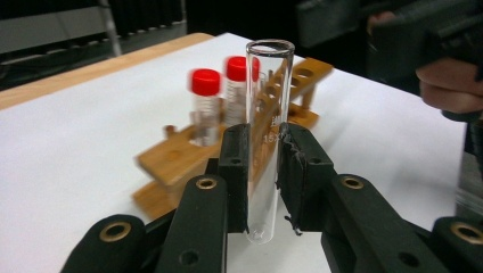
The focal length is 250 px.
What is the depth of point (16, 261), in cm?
18.8
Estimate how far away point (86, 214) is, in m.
0.220
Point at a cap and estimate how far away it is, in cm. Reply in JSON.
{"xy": [205, 76], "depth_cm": 15.3}
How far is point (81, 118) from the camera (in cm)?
32.1
